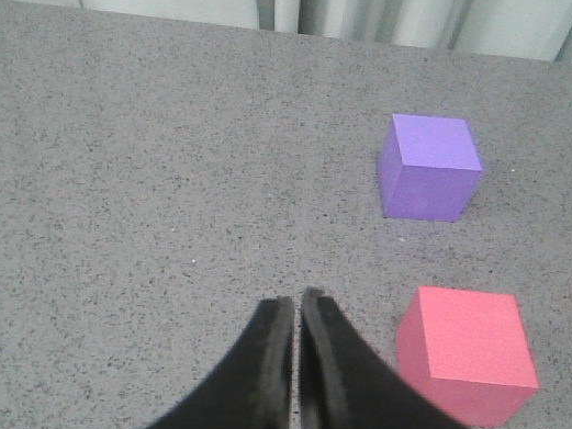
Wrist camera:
Of the surface at (544, 340) and the surface at (243, 52), the shallower in depth is the surface at (544, 340).
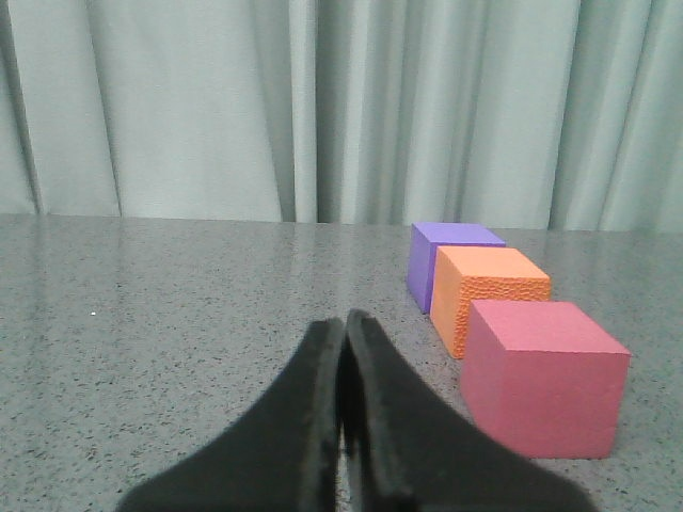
Of the surface at (545, 390) and the surface at (273, 92), the shallower in depth is the surface at (545, 390).
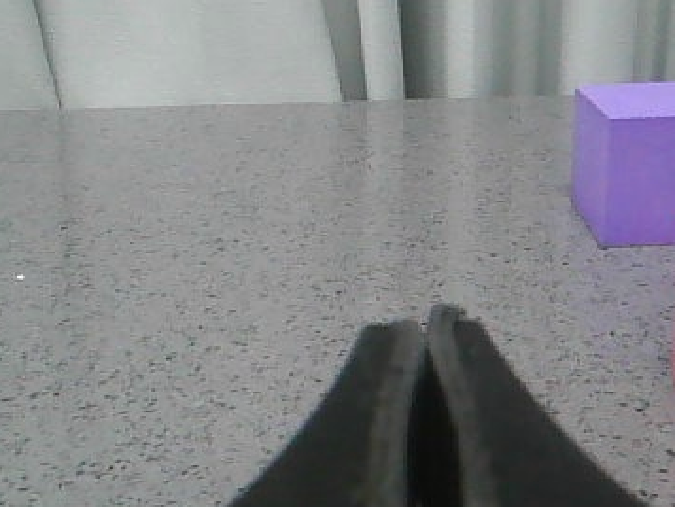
Of the surface at (392, 500) and the surface at (651, 373), the shallower in depth is the surface at (392, 500).
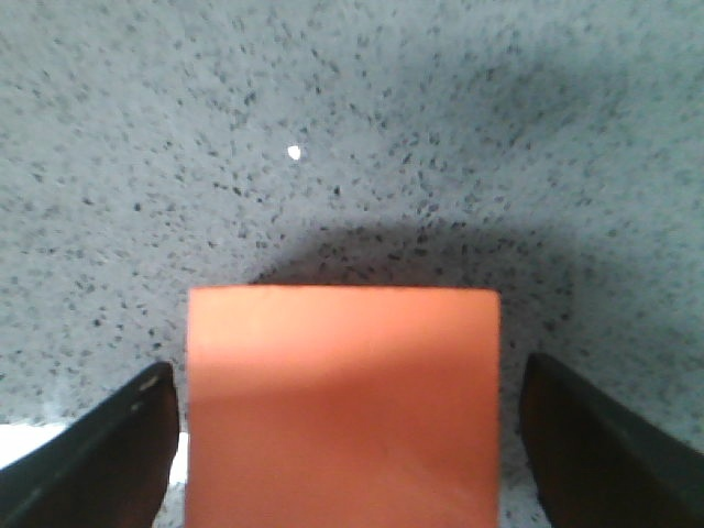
Of the surface at (245, 57) and the surface at (290, 402), the shallower in depth is the surface at (290, 402).
